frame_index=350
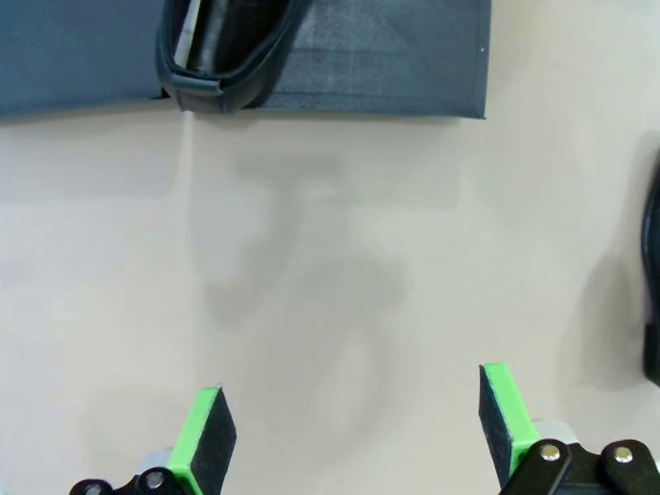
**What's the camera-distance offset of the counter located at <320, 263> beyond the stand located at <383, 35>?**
8.3 cm.

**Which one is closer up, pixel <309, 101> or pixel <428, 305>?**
Pixel <309, 101>.

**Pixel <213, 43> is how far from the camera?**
24.6 cm.

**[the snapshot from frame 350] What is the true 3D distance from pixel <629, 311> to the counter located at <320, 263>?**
32.2 cm.

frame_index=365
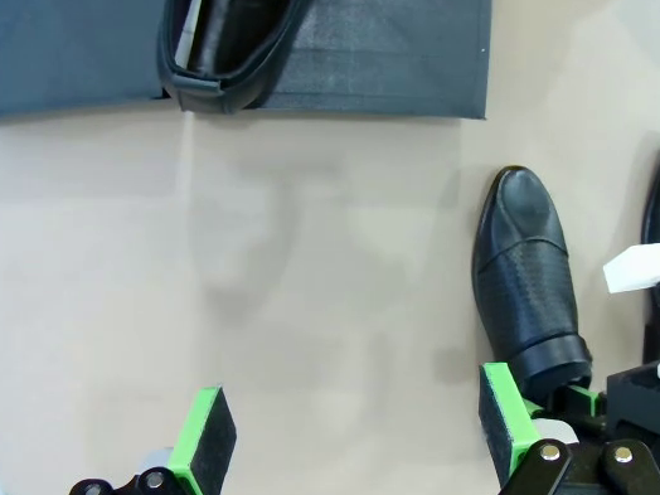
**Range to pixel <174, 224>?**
35.8 cm.

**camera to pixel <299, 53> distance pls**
28.8 cm.

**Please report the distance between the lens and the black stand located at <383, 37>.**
28.8 cm.

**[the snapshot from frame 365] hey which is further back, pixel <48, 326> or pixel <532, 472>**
Pixel <48, 326>.

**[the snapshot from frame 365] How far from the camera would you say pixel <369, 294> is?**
37.6 cm.

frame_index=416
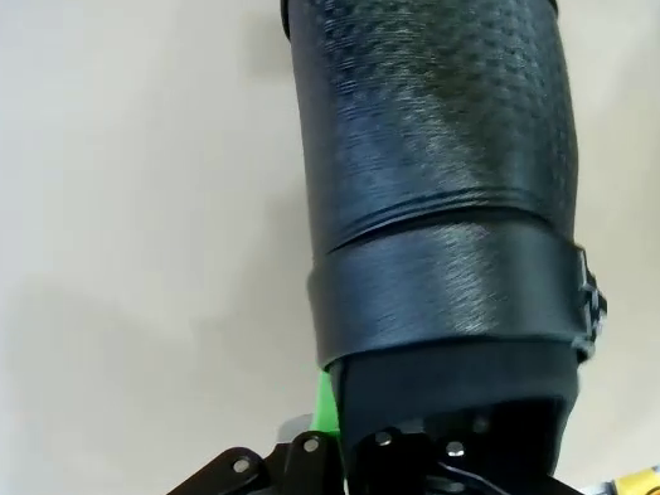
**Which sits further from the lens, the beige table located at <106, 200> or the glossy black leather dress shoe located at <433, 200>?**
The beige table.

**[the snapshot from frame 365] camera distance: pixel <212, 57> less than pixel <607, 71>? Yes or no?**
Yes.

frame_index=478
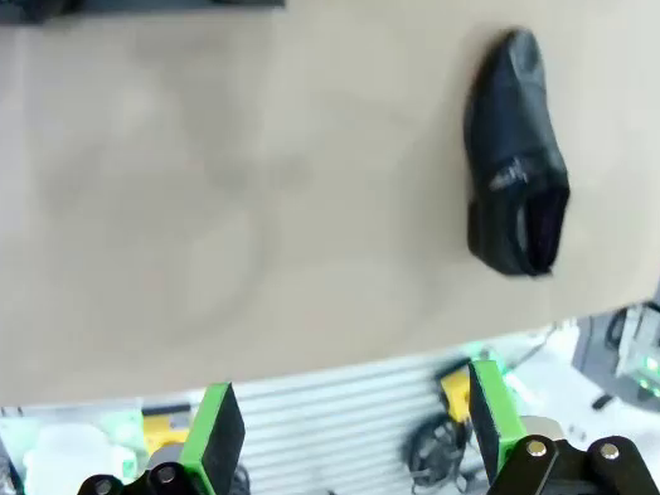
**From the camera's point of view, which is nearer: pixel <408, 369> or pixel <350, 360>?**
Pixel <350, 360>.

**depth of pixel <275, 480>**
72.3 cm.

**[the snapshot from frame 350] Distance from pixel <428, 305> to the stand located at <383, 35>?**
22.0 cm.

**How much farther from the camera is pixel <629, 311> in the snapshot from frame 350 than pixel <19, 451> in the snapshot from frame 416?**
17.7 cm.

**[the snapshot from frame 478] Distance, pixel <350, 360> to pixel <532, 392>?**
42.3 cm.

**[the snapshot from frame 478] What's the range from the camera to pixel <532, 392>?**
73.7 cm.

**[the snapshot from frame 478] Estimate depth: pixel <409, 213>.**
47.7 cm.

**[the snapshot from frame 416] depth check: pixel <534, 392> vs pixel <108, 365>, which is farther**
Pixel <108, 365>.

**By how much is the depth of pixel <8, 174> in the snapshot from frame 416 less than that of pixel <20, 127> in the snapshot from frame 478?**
16.3 cm.

